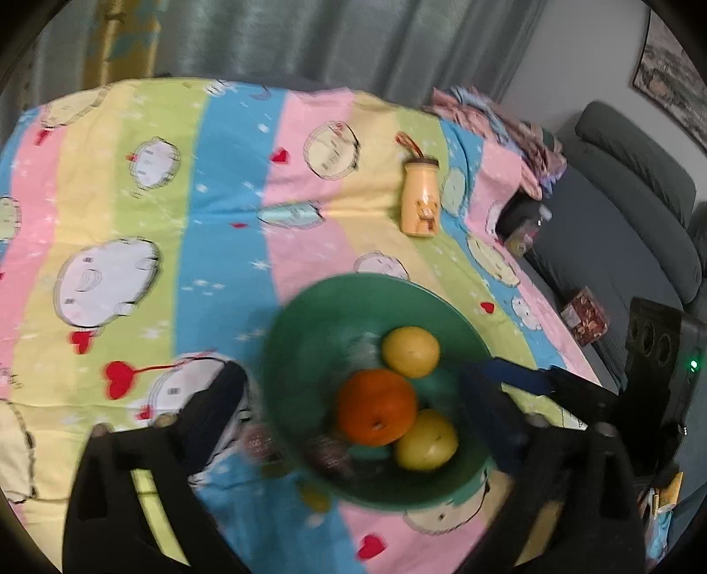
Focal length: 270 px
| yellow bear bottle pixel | [420, 201] |
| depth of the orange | 7 inches |
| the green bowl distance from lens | 8 inches |
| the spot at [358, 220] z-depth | 18 inches |
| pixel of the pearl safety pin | can't see any pearl safety pin |
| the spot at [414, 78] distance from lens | 30 inches |
